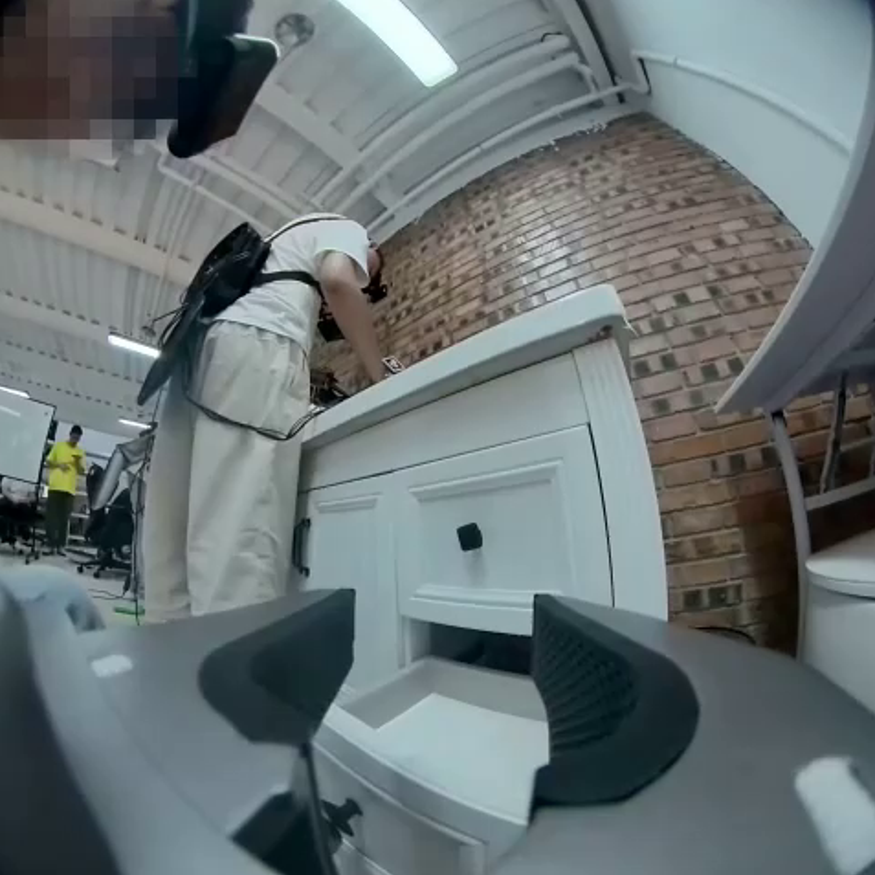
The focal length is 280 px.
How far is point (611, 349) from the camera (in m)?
0.266
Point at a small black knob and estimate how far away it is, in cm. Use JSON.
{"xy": [468, 534], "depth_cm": 31.9}
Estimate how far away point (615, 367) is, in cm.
26.2
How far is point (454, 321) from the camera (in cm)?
109.6
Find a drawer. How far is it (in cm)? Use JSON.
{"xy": [525, 501], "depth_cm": 30.1}
